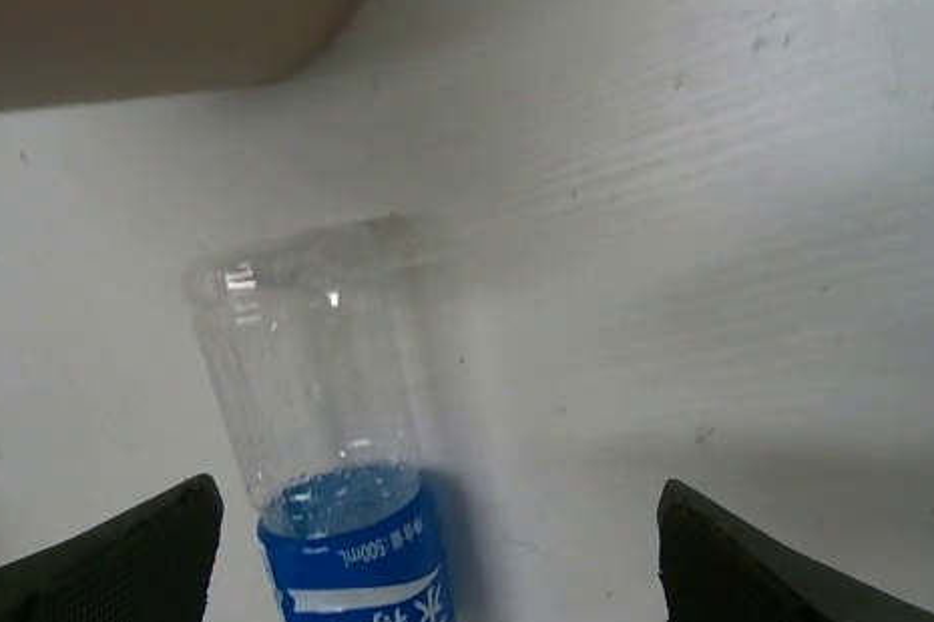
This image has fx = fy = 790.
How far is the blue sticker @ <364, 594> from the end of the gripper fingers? approx. 5.0 in
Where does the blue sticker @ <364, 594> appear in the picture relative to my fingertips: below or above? below
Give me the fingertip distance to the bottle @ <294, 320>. approx. 7.2 in
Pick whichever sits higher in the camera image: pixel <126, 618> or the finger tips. the finger tips
